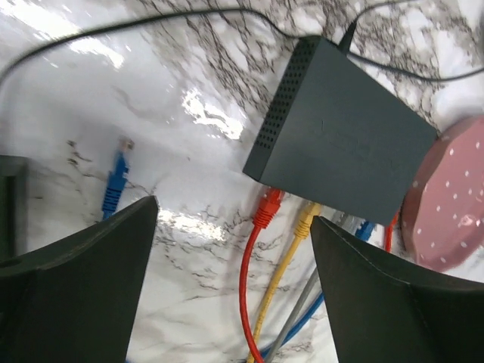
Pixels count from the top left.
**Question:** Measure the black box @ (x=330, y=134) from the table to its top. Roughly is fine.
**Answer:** Roughly 26 mm

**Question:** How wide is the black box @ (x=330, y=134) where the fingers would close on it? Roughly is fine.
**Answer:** Roughly 97 mm

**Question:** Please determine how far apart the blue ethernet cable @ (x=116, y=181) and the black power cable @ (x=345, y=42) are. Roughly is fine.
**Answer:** Roughly 177 mm

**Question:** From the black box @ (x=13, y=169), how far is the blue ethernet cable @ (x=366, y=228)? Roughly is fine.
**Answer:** Roughly 268 mm

